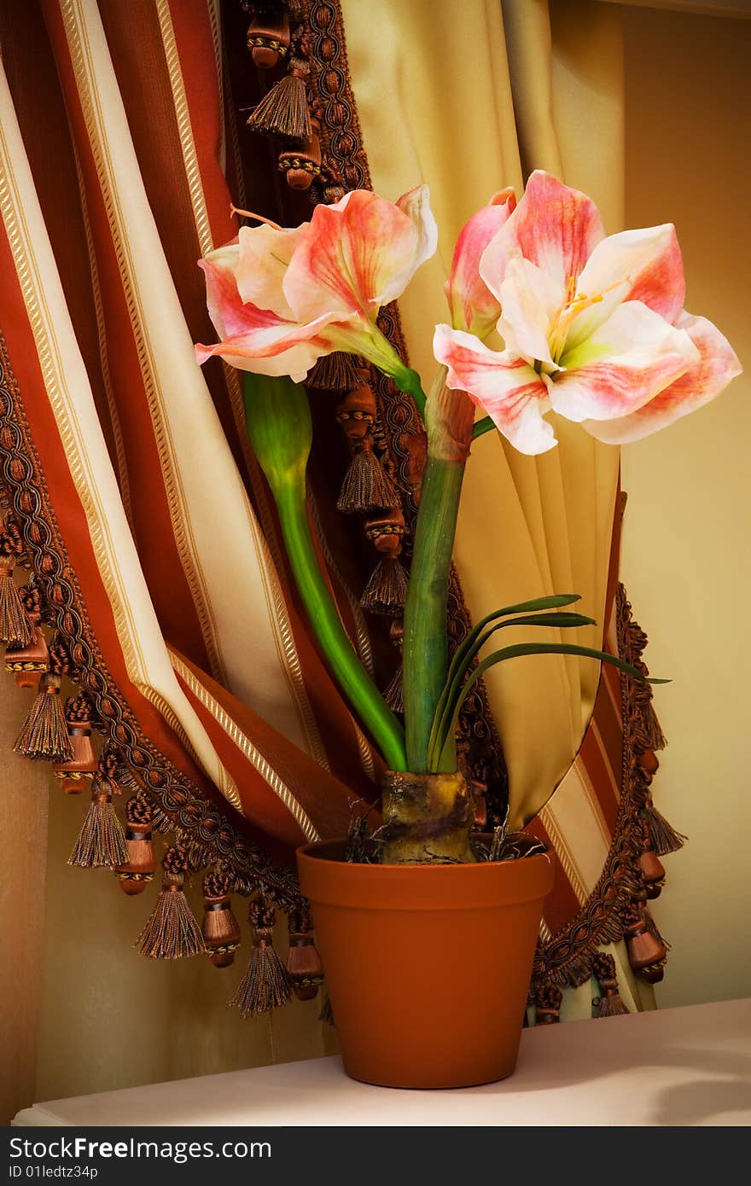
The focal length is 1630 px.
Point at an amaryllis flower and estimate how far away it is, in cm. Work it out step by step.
Pixel: (584, 328)
Opposite edges: (480, 266), (710, 398)
Size in the image = sqrt((710 - 480)^2 + (398 - 266)^2) = 265 px
Real size: about 14.7 cm
Distance from the camera = focal length * real size / size in the image = 1630 * 14.7 / 265 = 90.4 cm
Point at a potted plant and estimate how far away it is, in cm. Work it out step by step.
Pixel: (559, 357)
Opposite edges: (410, 1083), (502, 194)
Size in the image = sqrt((502 - 410)^2 + (1083 - 194)^2) = 894 px
Real size: about 51.4 cm
Distance from the camera = focal length * real size / size in the image = 1630 * 51.4 / 894 = 93.7 cm
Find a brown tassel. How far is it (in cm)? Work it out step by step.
Pixel: (363, 461)
Opposite edges: (361, 369), (367, 513)
Size in the image = sqrt((367 - 361)^2 + (513 - 369)^2) = 144 px
Real size: about 9.5 cm
Distance from the camera = focal length * real size / size in the image = 1630 * 9.5 / 144 = 107.5 cm
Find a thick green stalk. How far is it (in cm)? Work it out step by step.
Pixel: (432, 567)
Opposite edges: (414, 770), (443, 374)
Size in the image = sqrt((443 - 414)^2 + (770 - 374)^2) = 397 px
Real size: about 23.5 cm
Distance from the camera = focal length * real size / size in the image = 1630 * 23.5 / 397 = 96.5 cm
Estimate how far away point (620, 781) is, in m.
1.19
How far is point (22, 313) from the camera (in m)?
0.98
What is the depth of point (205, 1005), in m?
1.10
